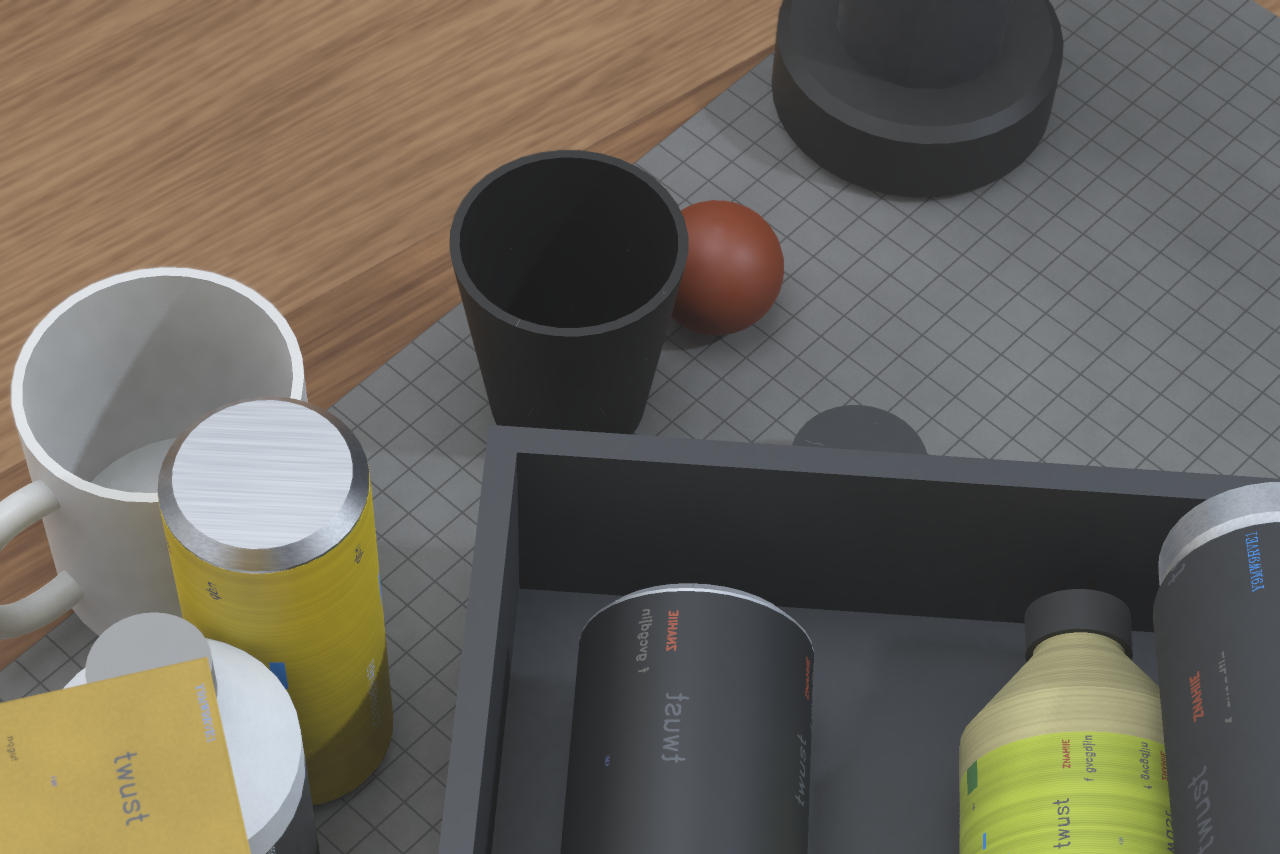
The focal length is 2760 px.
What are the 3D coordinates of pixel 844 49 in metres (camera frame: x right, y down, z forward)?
(0.068, -0.125, 0.911)

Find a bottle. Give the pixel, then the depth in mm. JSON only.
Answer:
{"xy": [1069, 742], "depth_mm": 725}

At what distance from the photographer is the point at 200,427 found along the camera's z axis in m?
0.696

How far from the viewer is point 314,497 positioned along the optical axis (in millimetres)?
685

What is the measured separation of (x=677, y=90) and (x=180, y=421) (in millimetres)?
1298

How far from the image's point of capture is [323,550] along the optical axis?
681 mm

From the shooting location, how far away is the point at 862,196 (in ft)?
3.019

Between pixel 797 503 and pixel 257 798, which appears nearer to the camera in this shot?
pixel 257 798

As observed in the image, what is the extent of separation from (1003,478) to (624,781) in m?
0.139

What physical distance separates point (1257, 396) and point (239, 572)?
359mm

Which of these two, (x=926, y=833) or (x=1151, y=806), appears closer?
(x=1151, y=806)

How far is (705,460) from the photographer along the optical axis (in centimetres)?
76.6

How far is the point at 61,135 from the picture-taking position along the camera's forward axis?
206.5cm

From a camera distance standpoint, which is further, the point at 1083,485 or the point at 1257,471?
the point at 1257,471

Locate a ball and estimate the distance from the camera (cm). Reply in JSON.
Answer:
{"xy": [727, 269], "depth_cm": 85.3}

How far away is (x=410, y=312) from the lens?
889 mm

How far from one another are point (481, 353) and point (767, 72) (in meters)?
0.187

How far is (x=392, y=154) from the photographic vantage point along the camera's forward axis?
2062mm

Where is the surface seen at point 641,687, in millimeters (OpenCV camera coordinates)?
(0, 69, 735)
